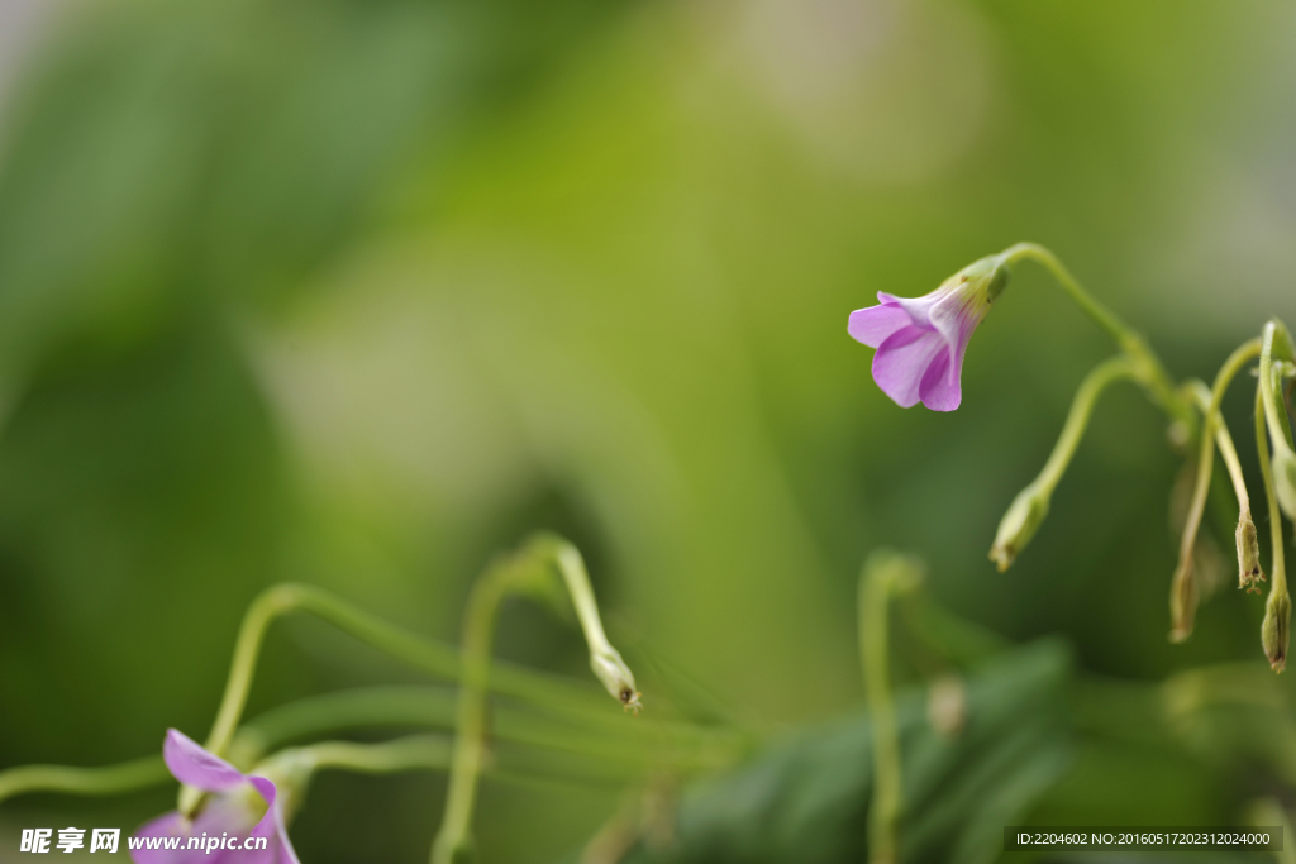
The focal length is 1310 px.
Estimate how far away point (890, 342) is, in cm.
11.0
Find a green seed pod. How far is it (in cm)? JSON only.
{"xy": [1019, 526], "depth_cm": 11.5}
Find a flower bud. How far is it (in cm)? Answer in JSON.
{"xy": [1248, 554], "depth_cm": 10.1}
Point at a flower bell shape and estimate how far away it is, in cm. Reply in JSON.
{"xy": [928, 334], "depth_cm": 11.1}
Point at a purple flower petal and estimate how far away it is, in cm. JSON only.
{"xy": [906, 363], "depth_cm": 11.1}
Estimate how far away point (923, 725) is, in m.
0.161
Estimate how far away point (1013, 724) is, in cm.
15.9
